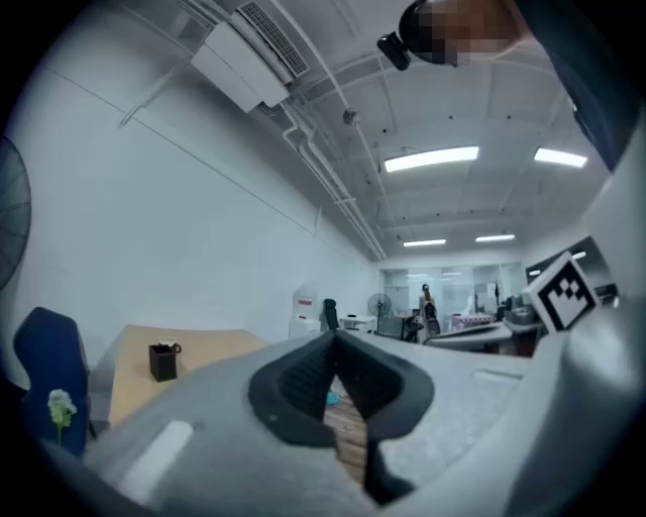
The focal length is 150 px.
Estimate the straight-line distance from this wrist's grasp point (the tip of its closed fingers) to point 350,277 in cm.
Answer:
368.5

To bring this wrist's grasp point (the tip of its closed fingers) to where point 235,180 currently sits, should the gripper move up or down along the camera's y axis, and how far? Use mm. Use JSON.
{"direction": "up", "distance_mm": 832}

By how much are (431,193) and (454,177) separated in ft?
2.365

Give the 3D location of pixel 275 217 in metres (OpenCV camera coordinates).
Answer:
(-0.651, -0.481, 1.775)

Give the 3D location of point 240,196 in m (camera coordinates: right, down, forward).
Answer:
(-0.894, -0.618, 1.372)

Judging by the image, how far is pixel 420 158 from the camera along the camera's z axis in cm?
148.7

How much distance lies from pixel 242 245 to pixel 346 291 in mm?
2602

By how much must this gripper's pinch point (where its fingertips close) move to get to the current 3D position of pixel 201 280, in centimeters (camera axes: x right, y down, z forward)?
(-104.6, 13.8, 91.9)

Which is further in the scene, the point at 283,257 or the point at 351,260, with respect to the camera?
the point at 351,260

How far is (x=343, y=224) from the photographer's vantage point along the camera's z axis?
3.587 metres

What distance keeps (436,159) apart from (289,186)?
6.447 feet

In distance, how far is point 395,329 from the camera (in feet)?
14.515

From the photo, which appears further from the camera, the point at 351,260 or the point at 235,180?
the point at 351,260

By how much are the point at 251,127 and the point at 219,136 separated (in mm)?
515

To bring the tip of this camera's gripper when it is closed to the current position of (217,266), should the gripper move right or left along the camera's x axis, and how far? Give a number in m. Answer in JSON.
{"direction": "left", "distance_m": 0.977}

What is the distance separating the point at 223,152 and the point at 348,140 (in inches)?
79.91

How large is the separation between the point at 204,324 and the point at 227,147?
169.6 centimetres

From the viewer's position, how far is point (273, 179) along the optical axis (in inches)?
69.04

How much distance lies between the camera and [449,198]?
316.6cm

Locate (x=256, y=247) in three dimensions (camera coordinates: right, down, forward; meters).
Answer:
(-0.763, -0.096, 1.538)

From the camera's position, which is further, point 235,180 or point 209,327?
point 235,180

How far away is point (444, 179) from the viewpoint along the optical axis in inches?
105.90

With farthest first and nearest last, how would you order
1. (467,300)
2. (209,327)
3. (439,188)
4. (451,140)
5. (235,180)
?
(467,300) > (439,188) > (451,140) > (235,180) > (209,327)

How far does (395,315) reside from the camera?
4431mm

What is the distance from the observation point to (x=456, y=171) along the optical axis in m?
2.287

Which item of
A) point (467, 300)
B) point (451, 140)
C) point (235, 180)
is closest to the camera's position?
point (235, 180)

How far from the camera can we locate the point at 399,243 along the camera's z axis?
17.717 ft
